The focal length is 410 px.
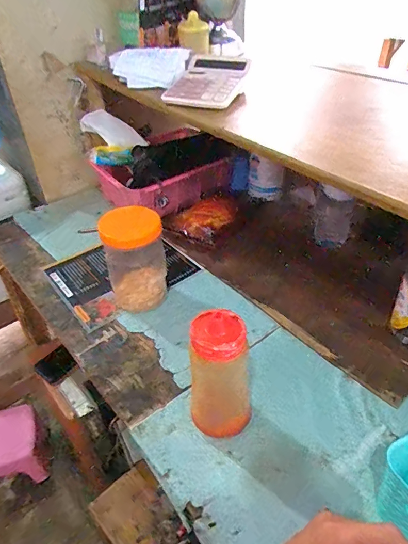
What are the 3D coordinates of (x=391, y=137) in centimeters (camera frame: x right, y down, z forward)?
(114.6, -82.4, 248.5)

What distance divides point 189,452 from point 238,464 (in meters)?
0.064

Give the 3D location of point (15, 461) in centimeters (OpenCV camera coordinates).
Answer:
(-55.8, 55.9, 121.2)

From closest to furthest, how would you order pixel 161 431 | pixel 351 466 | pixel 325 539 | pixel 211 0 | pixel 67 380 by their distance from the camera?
pixel 325 539 < pixel 351 466 < pixel 161 431 < pixel 211 0 < pixel 67 380

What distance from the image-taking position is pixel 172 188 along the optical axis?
2.870 feet

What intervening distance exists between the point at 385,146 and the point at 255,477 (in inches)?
95.17

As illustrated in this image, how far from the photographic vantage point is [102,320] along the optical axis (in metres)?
0.705

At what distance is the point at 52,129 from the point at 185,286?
601 millimetres

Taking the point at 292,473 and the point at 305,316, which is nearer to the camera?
the point at 292,473

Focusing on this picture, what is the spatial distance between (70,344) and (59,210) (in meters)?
0.415

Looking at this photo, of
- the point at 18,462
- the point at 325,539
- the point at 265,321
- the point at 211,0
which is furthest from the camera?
the point at 18,462

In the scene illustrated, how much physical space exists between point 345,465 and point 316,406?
0.268 ft

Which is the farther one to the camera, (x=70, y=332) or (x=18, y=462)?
(x=18, y=462)

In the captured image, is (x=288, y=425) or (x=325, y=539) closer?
(x=325, y=539)

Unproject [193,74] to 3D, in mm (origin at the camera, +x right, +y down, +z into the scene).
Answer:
(-19, -351, 725)

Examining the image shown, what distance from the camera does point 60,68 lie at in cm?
83.3

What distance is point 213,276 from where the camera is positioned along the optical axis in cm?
77.4

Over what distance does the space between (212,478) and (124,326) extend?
29.4 cm

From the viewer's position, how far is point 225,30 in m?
0.951

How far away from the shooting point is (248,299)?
727 millimetres

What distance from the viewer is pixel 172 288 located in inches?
30.35

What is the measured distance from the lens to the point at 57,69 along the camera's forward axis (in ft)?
2.725

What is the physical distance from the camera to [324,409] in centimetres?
55.4
